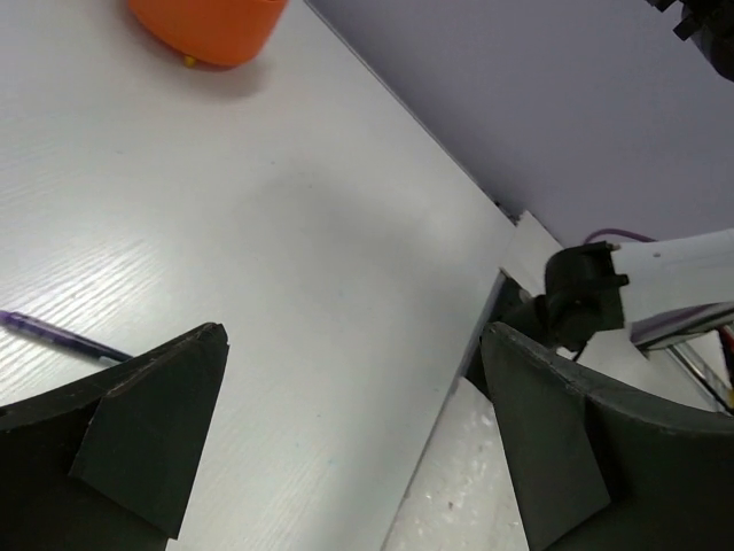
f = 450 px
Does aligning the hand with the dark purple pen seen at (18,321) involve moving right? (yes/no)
no
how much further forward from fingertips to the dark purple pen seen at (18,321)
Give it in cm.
6.1 cm from the fingertips.
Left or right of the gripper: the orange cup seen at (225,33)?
Looks like left.
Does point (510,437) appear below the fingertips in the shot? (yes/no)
Yes.
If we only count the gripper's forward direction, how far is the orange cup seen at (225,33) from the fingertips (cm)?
Roughly 36.2 cm ahead of the tips.
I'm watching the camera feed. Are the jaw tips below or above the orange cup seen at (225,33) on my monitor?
The jaw tips appear below the orange cup seen at (225,33) in the picture.
